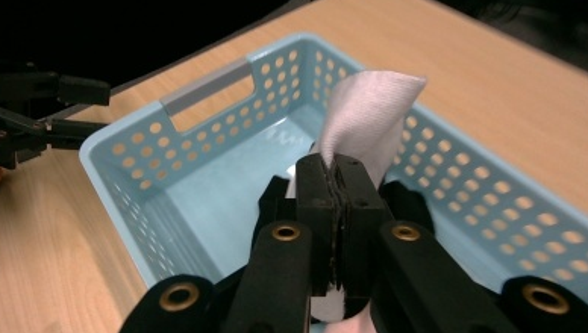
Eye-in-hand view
How far away from the viewer does the white cloth located at (367, 108) sit? Depth: 0.110 m.
Looking at this photo, is the point at (205, 106) farther from the camera than the point at (496, 26)? Nope.
Note to self: check how much farther the point at (212, 153) is from the camera than the point at (261, 261). The gap is 0.246 m.
Is the camera more than 1 m away from the point at (384, 20)? Nope.
